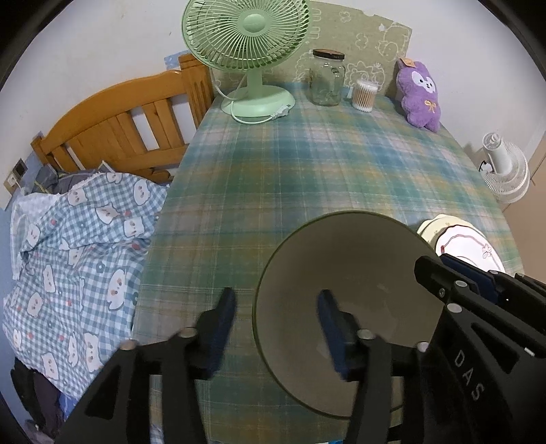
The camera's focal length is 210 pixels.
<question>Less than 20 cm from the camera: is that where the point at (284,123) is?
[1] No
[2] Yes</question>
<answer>[1] No</answer>
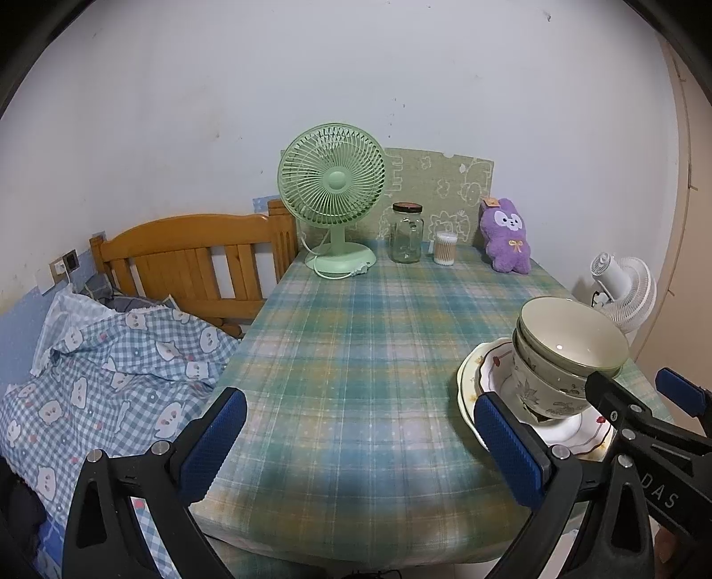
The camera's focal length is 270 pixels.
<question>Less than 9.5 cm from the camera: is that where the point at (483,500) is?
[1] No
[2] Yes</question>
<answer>[1] No</answer>
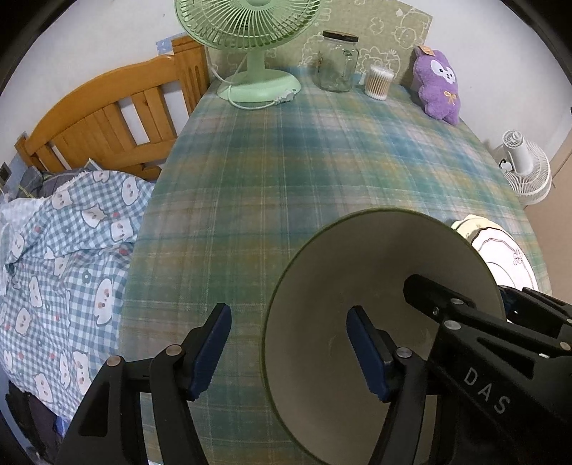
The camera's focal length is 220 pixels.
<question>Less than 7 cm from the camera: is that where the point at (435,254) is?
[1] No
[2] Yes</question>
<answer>[1] No</answer>
